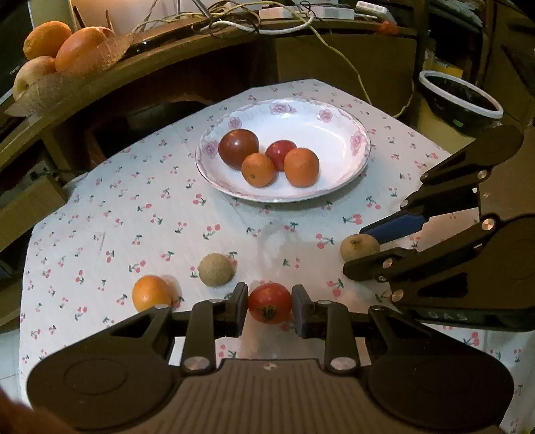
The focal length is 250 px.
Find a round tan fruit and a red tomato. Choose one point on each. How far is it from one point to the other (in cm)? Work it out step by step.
Round tan fruit: at (215, 268), depth ≈ 18.0 cm
Red tomato: at (269, 301), depth ≈ 13.9 cm
Gap in the image plane ≈ 4.1 cm
Depth gap = 18.0 − 13.9 = 4.1 cm
Total distance = √(gap in the image plane² + depth gap²) = √(4.1² + 4.1²) = 5.8 cm
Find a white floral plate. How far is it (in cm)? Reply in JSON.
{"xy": [337, 133], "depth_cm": 26.6}
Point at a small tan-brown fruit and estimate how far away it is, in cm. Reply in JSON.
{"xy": [359, 246], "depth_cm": 16.4}
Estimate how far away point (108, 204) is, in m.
0.263
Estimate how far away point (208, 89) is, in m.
0.395
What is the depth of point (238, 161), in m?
0.237
